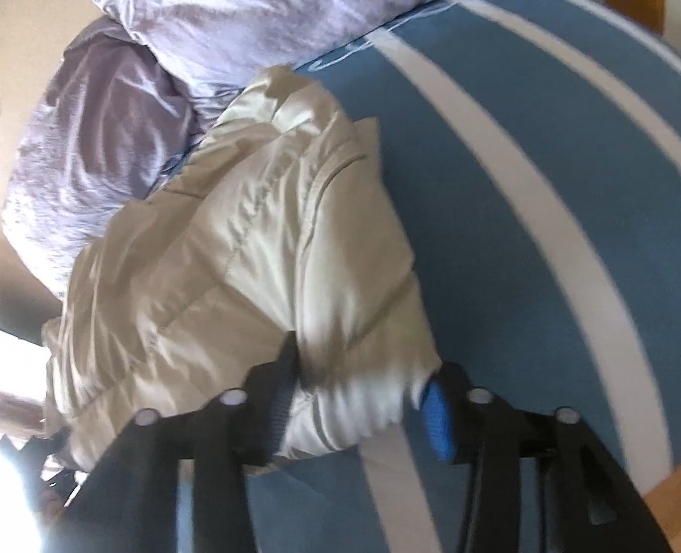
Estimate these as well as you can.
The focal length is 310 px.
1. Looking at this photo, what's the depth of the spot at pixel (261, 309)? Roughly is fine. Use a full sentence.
The camera sees the spot at pixel (261, 309) at a depth of 0.15 m.
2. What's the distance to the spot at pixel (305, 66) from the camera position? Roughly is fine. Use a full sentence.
The camera depth at the spot at pixel (305, 66) is 0.34 m.
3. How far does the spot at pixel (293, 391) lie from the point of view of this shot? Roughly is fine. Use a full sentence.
The spot at pixel (293, 391) sits 0.10 m from the camera.
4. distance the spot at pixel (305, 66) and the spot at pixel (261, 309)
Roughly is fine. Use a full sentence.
The direct distance between the spot at pixel (305, 66) and the spot at pixel (261, 309) works out to 0.35 m.
